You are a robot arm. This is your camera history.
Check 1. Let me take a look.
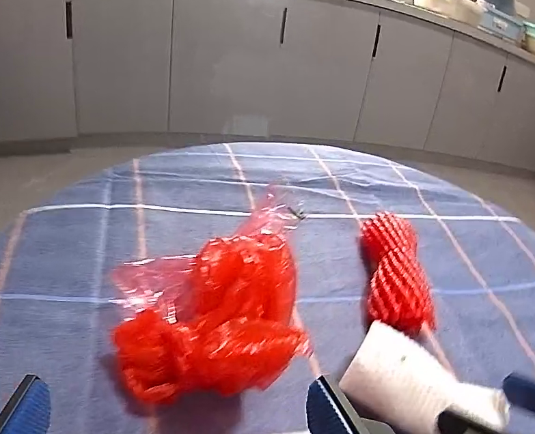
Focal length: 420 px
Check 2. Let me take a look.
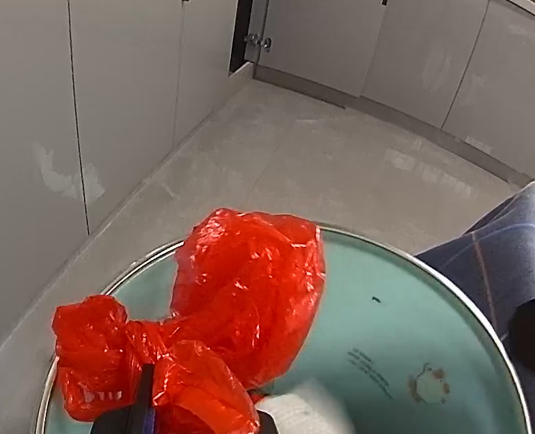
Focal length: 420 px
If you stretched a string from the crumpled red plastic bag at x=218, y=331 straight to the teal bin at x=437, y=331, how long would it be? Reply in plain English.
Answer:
distance from the crumpled red plastic bag at x=218, y=331 to the teal bin at x=437, y=331 is roughly 156 mm
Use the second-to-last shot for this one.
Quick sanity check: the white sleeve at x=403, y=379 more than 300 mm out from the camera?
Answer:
no
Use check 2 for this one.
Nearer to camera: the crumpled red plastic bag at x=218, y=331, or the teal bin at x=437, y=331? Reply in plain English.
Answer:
Looking at the crumpled red plastic bag at x=218, y=331 and the teal bin at x=437, y=331, the camera sits closer to the crumpled red plastic bag.
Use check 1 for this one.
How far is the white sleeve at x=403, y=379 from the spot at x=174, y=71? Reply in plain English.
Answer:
Going straight from the white sleeve at x=403, y=379 to the spot at x=174, y=71 covers 1591 mm.
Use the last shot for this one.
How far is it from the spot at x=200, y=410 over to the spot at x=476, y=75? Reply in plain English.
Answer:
Straight-line distance, the spot at x=200, y=410 to the spot at x=476, y=75: 1797 mm.
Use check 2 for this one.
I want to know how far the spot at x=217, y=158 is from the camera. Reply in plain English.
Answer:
The z-distance from the camera to the spot at x=217, y=158 is 1307 mm.
